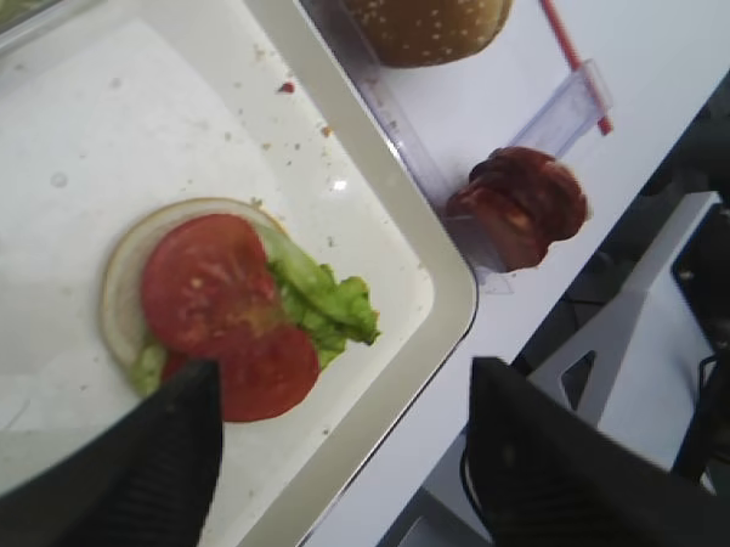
Relative to the gripper's current aim, how far over and up or down is the tray @ (142, 106)?

Left by 82 mm and up by 41 mm

Which way is the tomato slice @ (210, 297), left or right of the gripper jaws?

Left

How far forward, along the gripper's axis, is the tray @ (142, 106) from the tips of the jaws?

153 mm

What is the depth gap between the gripper fingertips and the tomato slice @ (210, 297), along the approach direction only?

106 mm

